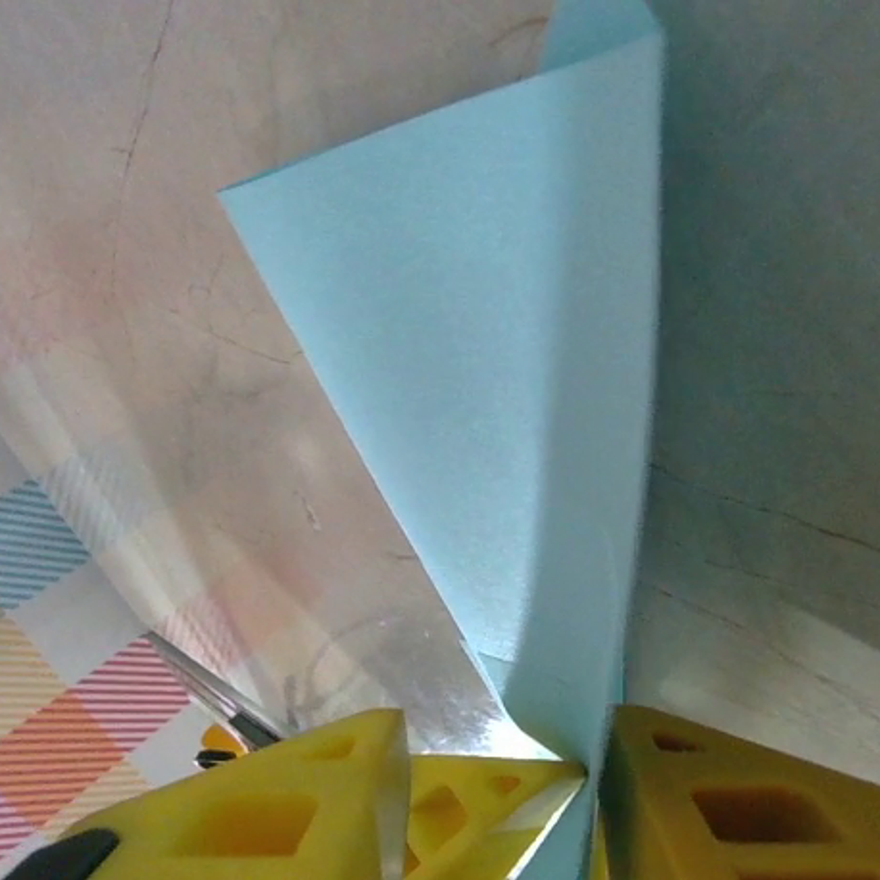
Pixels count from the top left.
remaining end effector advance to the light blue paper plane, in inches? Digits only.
1.2
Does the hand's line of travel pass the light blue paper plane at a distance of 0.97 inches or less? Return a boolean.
false
